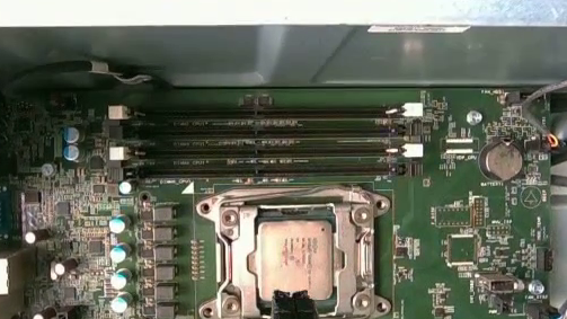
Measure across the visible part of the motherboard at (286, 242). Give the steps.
Real size ≈ 29.1 cm
Opposite edges: (13, 248), (548, 238)
Apparent size = √((548 − 13)² + (248 − 238)²) = 535 px
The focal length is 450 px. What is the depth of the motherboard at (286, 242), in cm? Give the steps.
Depth = focal length × real size ÷ apparent size = 450 × 29.1 ÷ 535 = 24.5 cm
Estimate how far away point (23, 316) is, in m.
0.238
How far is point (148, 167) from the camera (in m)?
0.237
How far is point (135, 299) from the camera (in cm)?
24.1
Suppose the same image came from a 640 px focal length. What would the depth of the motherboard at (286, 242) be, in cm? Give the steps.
Depth = focal length × real size ÷ apparent size = 640 × 29.1 ÷ 535 = 34.8 cm
